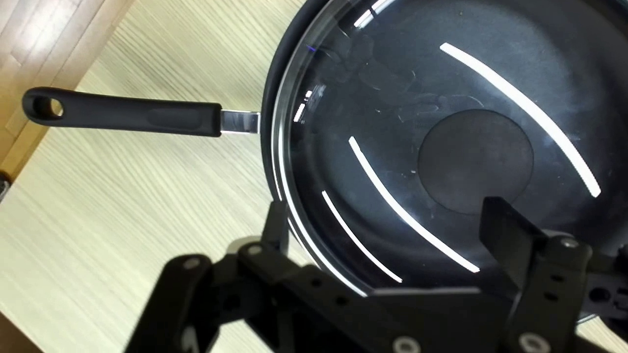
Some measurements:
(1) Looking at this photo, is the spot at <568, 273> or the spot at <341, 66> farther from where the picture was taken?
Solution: Checking the spot at <568, 273> against the spot at <341, 66>, the farther from the camera turns out to be the spot at <341, 66>.
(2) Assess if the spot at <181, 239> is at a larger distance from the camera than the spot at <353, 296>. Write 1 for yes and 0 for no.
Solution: 1
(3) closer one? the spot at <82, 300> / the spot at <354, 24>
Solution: The spot at <82, 300> and the spot at <354, 24> differ in depth, and the closer of them is the spot at <354, 24>.
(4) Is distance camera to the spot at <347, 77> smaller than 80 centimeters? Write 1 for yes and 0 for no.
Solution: 1
